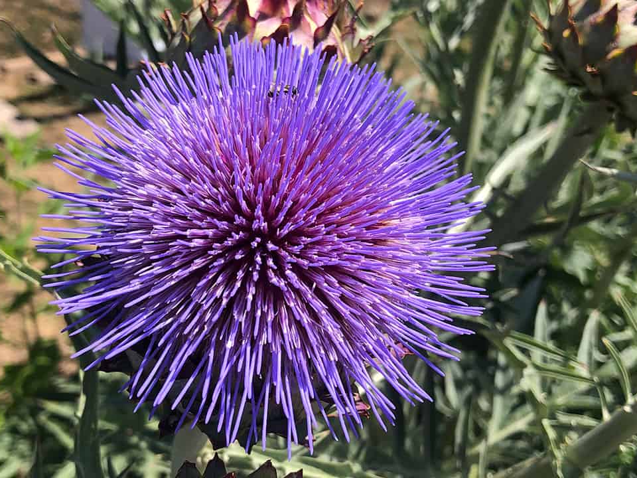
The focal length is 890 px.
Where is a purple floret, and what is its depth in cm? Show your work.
Position in the image: (267, 241)
Endpoints: (46, 190), (488, 269)
Apparent span = √((488 − 46)² + (269 − 190)²) = 449 px
Actual span ≈ 12.2 cm
Depth = focal length × actual span / apparent span = 890 × 12.2 / 449 = 24.2 cm
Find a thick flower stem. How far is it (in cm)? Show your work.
Position in the image: (550, 174)
Endpoints: (494, 244), (606, 106)
Apparent span = √((606 − 494)² + (244 − 106)²) = 178 px
Actual span ≈ 6.8 cm
Depth = focal length × actual span / apparent span = 890 × 6.8 / 178 = 34.0 cm
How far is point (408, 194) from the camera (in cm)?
25.2
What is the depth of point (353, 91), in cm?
25.8
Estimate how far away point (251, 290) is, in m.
0.232
